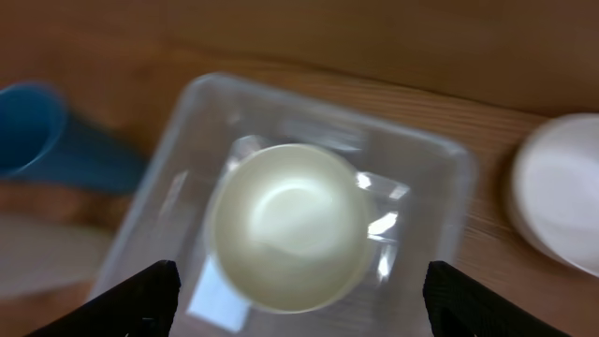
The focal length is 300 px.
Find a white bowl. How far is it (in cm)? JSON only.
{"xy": [290, 215], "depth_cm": 34.9}
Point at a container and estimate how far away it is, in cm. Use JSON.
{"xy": [238, 116], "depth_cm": 35.1}
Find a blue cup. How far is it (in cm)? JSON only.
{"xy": [59, 151], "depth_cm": 27.3}
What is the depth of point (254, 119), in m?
0.349
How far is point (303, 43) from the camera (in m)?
0.404
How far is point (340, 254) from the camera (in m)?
0.324
